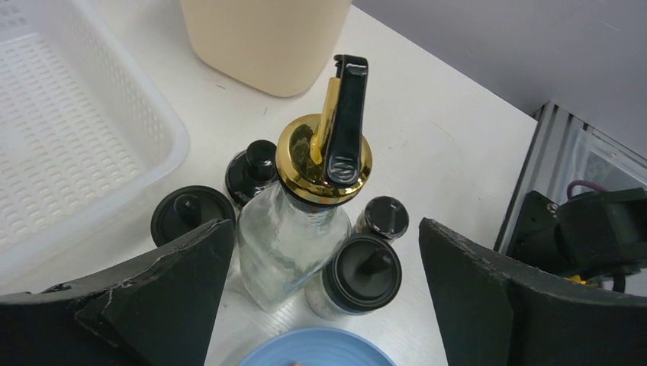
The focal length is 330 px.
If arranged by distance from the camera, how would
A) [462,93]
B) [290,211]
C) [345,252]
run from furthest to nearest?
1. [462,93]
2. [345,252]
3. [290,211]

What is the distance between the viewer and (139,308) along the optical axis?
0.08 meters

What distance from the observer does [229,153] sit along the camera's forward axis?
403 millimetres

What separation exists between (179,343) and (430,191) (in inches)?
15.52

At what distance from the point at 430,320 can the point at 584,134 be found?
45.9 cm

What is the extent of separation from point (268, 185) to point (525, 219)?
1.235 feet

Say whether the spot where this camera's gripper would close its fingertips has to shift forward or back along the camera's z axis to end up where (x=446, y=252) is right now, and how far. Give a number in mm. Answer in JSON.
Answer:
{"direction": "back", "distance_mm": 35}

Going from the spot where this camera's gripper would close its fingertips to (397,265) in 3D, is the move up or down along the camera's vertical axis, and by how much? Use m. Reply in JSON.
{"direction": "down", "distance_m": 0.046}

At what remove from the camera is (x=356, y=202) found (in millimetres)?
412

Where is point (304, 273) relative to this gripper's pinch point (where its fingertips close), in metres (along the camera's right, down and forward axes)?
(-0.012, 0.031, 0.039)

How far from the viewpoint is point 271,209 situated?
16.1 cm

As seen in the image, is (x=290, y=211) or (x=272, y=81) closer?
(x=290, y=211)

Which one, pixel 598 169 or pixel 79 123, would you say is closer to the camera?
pixel 79 123

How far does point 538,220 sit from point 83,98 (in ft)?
1.99

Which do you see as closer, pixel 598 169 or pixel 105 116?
pixel 105 116

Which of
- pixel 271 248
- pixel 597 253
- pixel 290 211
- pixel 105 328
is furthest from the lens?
pixel 597 253

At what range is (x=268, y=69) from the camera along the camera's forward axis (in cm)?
40.8

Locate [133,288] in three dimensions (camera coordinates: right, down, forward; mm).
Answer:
(-44, 23, 74)

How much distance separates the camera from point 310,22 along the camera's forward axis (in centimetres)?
34.4

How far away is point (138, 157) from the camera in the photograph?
1.216 feet

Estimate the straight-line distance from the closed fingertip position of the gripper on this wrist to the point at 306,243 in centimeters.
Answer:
2.1

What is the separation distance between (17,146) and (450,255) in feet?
1.46

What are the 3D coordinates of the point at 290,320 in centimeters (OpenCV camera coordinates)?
(-3.9, 13.7, 33.9)

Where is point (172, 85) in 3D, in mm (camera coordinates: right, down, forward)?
(-202, -132, 427)

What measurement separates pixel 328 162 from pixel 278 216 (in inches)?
2.62

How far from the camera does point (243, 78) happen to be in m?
0.44

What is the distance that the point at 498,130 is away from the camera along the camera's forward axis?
0.52m
